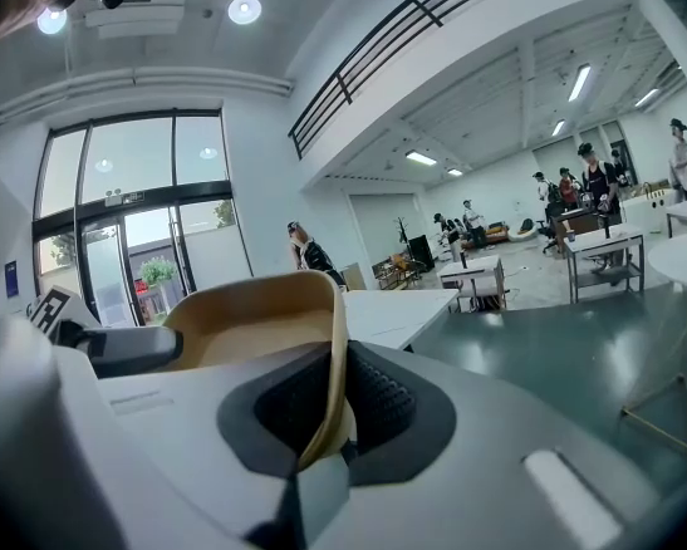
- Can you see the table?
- yes
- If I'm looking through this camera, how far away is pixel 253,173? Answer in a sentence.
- The camera is separated from pixel 253,173 by 2.95 meters.
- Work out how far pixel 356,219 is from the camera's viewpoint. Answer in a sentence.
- The distance between the lens and pixel 356,219 is 4.22 meters.
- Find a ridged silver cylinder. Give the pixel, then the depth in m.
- I'd need a view that shows the ridged silver cylinder, and this one doesn't.
